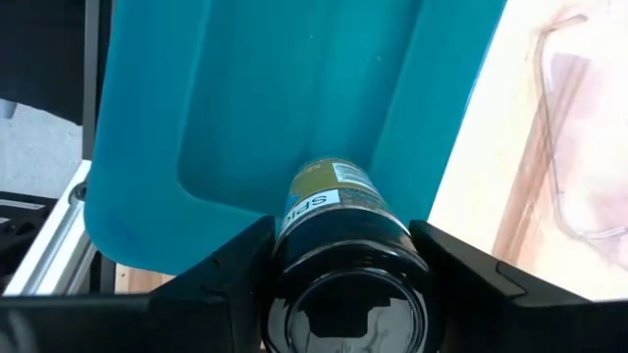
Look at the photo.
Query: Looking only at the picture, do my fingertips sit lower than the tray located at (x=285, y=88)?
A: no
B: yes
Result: B: yes
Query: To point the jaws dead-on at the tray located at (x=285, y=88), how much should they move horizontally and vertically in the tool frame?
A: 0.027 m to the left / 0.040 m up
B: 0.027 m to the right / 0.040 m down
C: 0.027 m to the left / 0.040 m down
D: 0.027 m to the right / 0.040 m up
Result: A: 0.027 m to the left / 0.040 m up
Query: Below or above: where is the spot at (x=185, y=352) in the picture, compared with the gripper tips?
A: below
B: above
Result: A: below
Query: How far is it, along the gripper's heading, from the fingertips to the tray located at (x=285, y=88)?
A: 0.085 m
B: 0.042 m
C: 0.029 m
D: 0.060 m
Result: A: 0.085 m
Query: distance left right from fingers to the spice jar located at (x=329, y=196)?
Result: 0.006 m to the left
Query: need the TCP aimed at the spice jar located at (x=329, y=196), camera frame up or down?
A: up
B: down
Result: A: up
